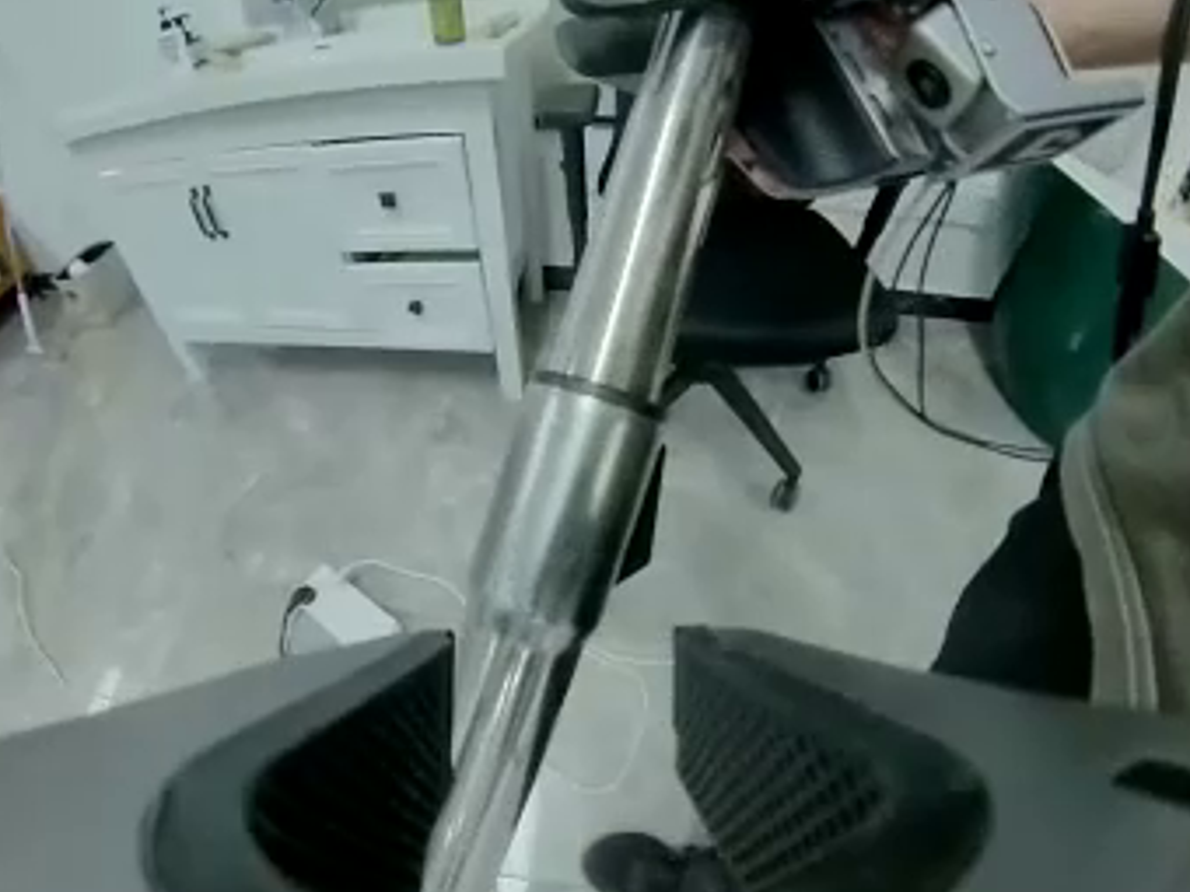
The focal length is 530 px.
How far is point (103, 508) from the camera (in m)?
1.069
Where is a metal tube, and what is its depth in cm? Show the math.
Position in the image: (575, 470)
Endpoints: (505, 458), (639, 501)
Size in pixels = √((639 - 505)² + (501 - 458)²) = 141 px
Physical size ≈ 3.3 cm
Depth = focal length · physical size / size in pixels = 530 · 3.3 / 141 = 12.4 cm
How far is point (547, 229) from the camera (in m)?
1.507
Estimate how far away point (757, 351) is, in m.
0.797
